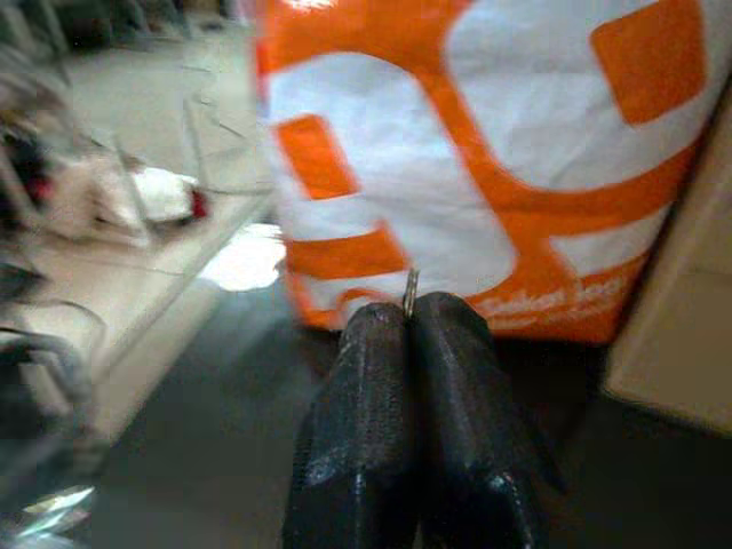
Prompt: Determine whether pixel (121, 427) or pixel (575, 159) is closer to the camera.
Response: pixel (575, 159)

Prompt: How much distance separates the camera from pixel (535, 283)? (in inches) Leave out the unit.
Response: 12.4

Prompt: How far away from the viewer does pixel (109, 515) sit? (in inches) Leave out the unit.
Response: 11.5

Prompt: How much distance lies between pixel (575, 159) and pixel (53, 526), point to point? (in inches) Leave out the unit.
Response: 15.1

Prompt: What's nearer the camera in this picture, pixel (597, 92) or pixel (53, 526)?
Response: pixel (597, 92)

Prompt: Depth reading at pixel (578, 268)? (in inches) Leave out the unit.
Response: 12.0

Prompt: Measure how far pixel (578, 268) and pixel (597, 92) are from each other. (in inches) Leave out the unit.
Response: 4.6

